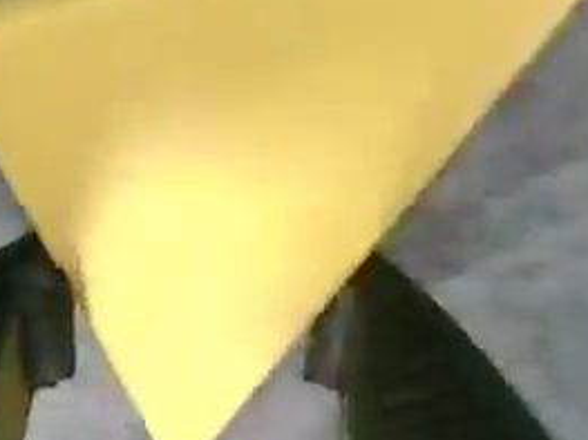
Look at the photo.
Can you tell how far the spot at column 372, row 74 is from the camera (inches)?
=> Approximately 3.8 in.
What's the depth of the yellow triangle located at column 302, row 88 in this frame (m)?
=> Approximately 0.096 m.
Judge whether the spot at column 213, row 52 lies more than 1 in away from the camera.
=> Yes.
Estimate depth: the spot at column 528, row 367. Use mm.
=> Approximately 137 mm.
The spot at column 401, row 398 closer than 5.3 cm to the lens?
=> No.
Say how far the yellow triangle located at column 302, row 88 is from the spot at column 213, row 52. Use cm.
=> Approximately 0.9 cm.
